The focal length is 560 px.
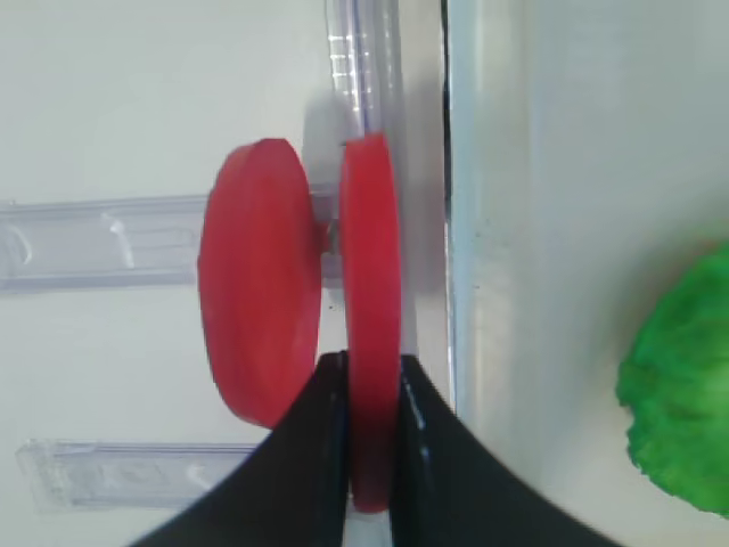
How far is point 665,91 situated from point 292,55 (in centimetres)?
11.4

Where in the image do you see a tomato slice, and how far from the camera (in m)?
(373,354), 0.093 m

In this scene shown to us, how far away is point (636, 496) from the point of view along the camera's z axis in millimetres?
230

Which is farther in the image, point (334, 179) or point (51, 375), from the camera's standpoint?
point (51, 375)

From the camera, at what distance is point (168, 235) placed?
0.210 m

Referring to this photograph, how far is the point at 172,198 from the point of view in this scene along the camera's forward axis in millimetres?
204

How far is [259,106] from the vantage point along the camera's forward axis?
187 mm

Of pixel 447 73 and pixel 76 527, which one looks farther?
pixel 76 527

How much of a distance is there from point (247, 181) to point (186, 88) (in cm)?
7.6

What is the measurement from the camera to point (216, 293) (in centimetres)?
12.2

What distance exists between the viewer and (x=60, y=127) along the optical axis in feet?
0.654

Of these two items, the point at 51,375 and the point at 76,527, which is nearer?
the point at 51,375

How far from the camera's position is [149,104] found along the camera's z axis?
0.192 meters

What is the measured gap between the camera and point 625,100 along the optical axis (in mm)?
170

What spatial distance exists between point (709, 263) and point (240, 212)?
143mm

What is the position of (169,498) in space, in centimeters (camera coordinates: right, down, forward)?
(-9.2, 11.7, 26.4)

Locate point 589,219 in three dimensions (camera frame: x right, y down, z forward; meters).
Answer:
(0.074, -0.010, 0.187)

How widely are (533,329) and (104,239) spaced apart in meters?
0.165
